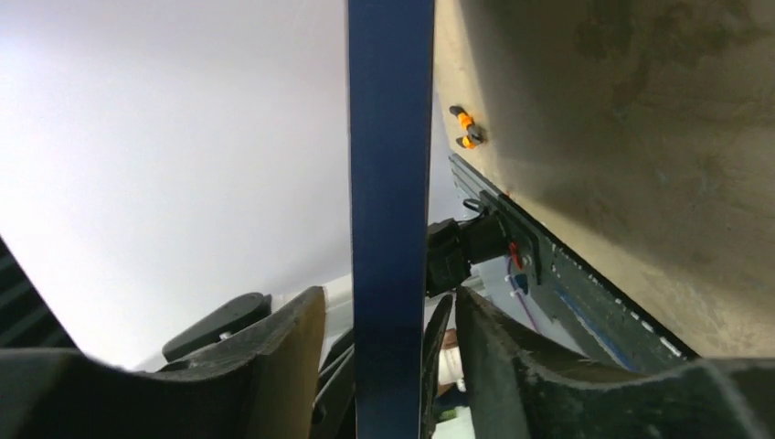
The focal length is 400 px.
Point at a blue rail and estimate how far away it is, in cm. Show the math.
Location: (388, 183)
Edge pixels: (351, 219), (426, 219)
Apparent span = 426 - 351 = 75 px
Actual span ≈ 1.9 cm
Depth = focal length * actual span / apparent span = 400 * 1.9 / 75 = 10.1 cm
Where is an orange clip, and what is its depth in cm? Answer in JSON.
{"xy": [467, 124], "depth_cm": 57.6}
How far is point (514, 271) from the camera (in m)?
0.588
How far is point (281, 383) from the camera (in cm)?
9.2
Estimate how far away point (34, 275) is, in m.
0.805
